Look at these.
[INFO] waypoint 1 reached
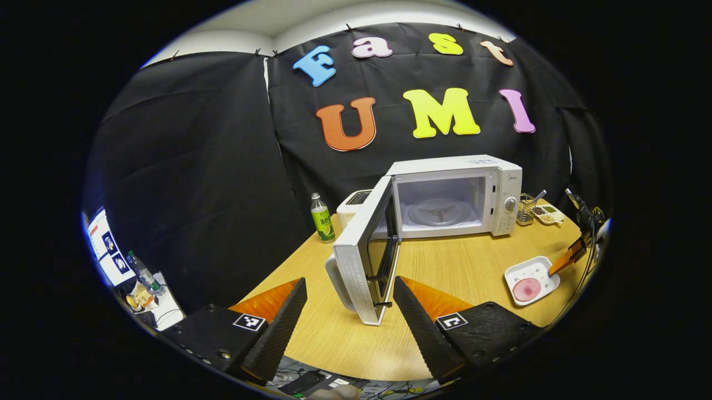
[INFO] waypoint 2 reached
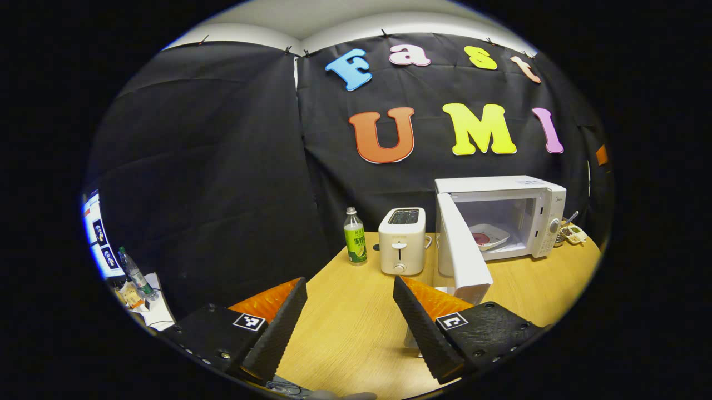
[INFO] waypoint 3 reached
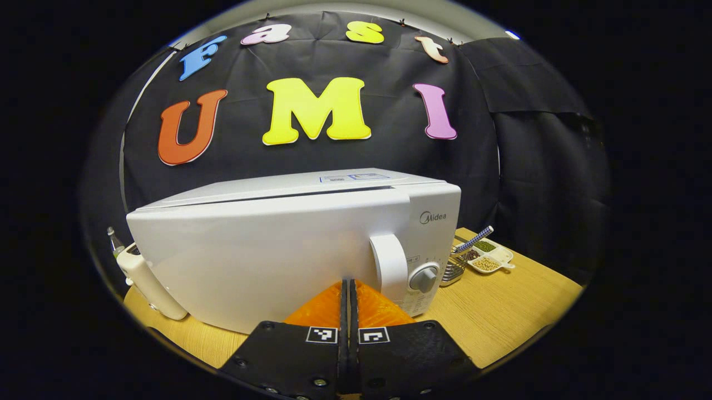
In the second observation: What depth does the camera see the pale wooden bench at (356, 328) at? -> 26.7 cm.
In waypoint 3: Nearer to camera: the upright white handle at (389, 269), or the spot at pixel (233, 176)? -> The upright white handle at (389, 269).
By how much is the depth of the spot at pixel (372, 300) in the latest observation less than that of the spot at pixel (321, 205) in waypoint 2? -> 75.6 cm.
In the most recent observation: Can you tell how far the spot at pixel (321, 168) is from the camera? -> 52.6 cm.
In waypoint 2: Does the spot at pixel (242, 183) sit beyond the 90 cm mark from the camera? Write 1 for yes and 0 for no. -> 0
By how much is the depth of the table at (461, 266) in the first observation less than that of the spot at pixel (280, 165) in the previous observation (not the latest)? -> 34.6 cm.
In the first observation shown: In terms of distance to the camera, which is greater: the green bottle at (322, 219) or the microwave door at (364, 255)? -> The green bottle.
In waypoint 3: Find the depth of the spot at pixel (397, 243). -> 12.6 cm.
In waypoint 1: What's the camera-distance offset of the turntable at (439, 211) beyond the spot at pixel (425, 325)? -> 49.8 cm.
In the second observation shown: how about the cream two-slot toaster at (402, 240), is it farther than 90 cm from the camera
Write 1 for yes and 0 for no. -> 0
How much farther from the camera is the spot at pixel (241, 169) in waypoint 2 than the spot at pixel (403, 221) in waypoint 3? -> 44.4 cm.
